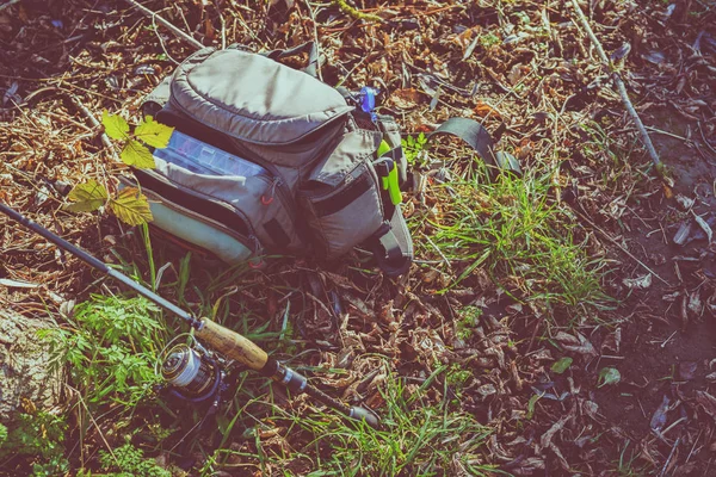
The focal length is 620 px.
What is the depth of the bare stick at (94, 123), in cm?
342.2
